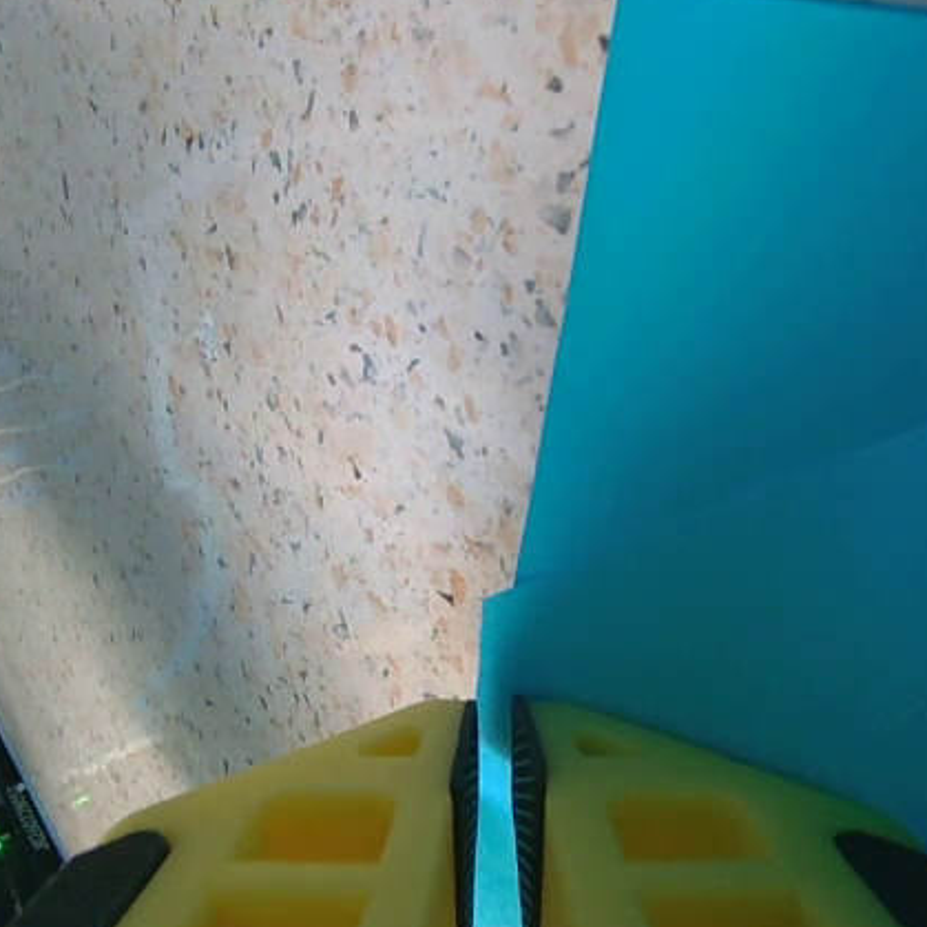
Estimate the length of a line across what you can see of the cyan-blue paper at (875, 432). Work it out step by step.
True size: about 5.4 cm
Endpoints: (835, 787), (923, 11)
Size in pixels = sqrt((923 - 835)^2 + (787 - 11)^2) = 781 px
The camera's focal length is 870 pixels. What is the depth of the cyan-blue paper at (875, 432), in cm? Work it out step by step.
Distance = focal length * true size / size in pixels = 870 * 5.4 / 781 = 6.0 cm
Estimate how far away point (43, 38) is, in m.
0.167
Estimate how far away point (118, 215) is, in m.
0.157
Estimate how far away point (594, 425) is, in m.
0.075
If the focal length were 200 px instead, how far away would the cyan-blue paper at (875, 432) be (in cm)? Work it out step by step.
Distance = focal length * true size / size in pixels = 200 * 5.4 / 781 = 1.4 cm
